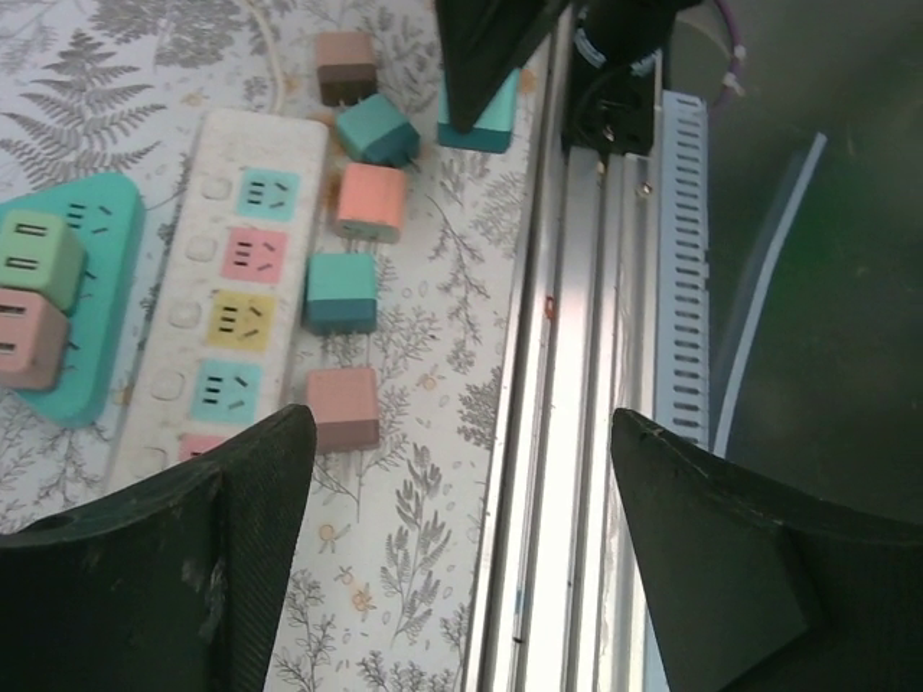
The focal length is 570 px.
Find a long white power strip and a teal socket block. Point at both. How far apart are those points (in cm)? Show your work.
Long white power strip: at (212, 374), depth ≈ 31.2 cm
Teal socket block: at (43, 255), depth ≈ 27.1 cm
Gap across the image ≈ 8.8 cm
Depth gap = 31.2 - 27.1 = 4.1 cm
Total distance = sqrt(gap across the image^2 + depth gap^2) = sqrt(8.8^2 + 4.1^2) = 9.7 cm
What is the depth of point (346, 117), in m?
0.379
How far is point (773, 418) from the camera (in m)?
0.383
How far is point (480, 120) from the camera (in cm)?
30.6
